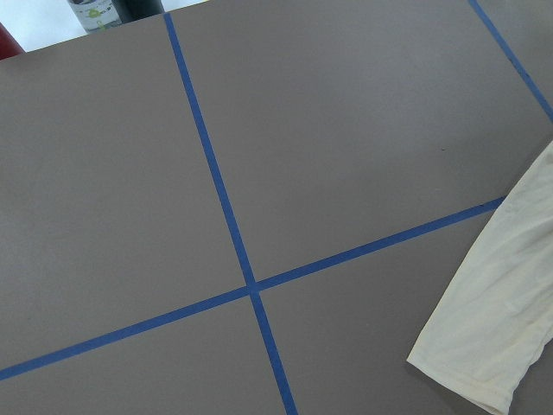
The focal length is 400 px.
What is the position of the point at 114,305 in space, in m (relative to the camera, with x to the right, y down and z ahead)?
(-0.168, 0.099, 0.416)

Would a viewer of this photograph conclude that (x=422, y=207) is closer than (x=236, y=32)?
Yes

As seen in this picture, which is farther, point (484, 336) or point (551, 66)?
point (551, 66)

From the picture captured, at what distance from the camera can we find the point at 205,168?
1.536 feet

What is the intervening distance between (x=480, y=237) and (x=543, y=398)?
160 millimetres

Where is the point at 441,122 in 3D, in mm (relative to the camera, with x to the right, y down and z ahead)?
(196, -104, 480)

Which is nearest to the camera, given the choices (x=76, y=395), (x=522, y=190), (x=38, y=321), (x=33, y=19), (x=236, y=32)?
(x=76, y=395)

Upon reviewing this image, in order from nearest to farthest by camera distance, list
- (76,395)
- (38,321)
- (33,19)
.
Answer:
1. (76,395)
2. (38,321)
3. (33,19)

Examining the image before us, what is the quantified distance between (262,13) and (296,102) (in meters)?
0.151

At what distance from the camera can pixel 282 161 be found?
46.8 cm

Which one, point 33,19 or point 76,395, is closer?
point 76,395

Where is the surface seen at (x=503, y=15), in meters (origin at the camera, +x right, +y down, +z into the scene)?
(0.302, -0.259, 0.534)

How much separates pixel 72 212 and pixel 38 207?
4.1 centimetres

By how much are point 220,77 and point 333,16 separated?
17.7 cm

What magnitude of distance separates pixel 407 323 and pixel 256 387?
0.161 m

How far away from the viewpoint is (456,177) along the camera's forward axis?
1.491 ft

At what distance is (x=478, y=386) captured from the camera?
373 mm

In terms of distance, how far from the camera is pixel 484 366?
0.381 m

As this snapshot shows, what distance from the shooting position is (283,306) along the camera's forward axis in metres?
0.411

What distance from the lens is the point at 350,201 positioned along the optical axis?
0.448 metres

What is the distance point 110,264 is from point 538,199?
47.1 cm

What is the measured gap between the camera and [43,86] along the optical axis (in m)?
0.516

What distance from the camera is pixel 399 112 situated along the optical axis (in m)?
0.486
